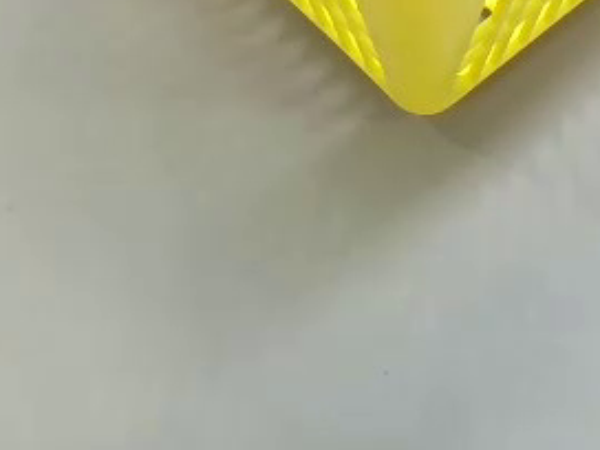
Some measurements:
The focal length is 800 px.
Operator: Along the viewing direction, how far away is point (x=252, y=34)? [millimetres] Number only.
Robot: 282
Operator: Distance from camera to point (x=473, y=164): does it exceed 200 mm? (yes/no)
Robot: Yes.
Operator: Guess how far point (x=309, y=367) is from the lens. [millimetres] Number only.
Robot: 247
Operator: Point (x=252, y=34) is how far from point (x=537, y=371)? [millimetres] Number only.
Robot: 151
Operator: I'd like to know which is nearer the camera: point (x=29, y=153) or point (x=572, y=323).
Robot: point (x=572, y=323)
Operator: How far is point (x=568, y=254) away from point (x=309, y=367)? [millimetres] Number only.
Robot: 90
